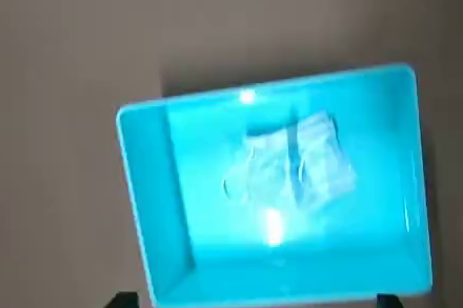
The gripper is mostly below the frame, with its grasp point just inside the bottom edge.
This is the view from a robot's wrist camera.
Approach-axis distance from fingertips to the square cyan-blue plastic box at (154, 225), please. around 32.6cm
How much lateral travel brings the tool tip in line with the square cyan-blue plastic box at (154, 225)? 15.0cm left
